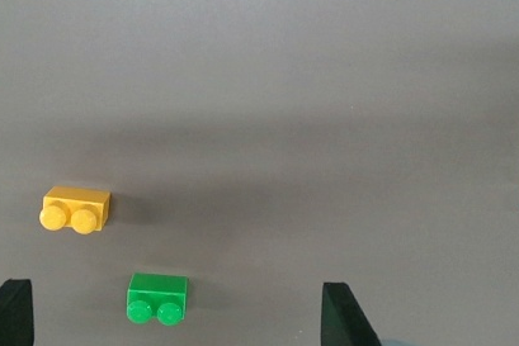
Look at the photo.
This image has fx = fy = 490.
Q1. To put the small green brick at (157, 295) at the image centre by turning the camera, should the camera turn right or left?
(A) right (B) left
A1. B

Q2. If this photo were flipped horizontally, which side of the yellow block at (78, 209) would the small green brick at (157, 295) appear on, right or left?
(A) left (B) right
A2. A

